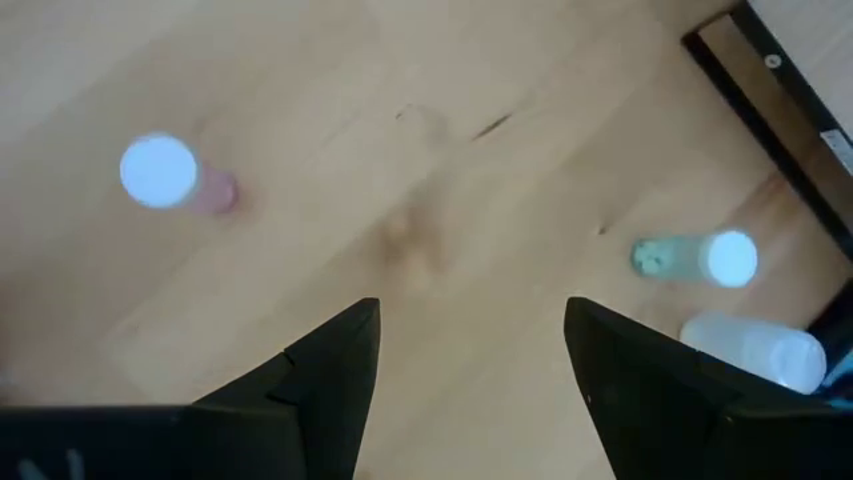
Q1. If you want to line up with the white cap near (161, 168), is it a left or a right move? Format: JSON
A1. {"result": "left"}

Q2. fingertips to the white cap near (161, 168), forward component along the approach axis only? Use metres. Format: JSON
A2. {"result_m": 0.063}

